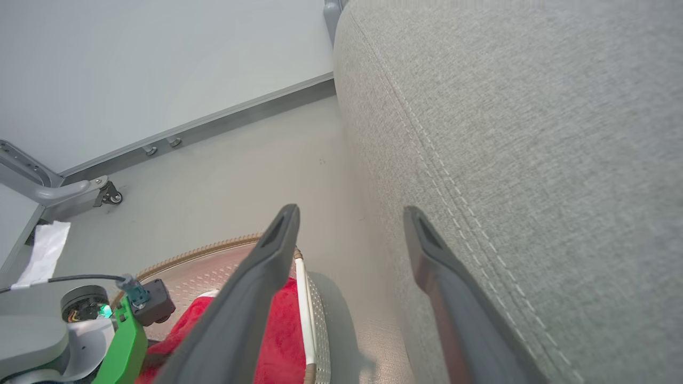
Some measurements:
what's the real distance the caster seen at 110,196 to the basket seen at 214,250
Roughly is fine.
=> 58cm.
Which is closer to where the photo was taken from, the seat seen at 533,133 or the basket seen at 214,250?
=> The seat.
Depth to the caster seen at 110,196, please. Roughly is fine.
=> 71cm.
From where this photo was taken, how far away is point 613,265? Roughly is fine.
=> 8cm.
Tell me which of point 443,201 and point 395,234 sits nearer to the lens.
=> Point 443,201.
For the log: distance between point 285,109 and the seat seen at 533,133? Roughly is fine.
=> 77cm.
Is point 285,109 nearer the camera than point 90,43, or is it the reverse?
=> Point 90,43.
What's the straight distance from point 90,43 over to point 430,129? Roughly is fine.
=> 79cm.
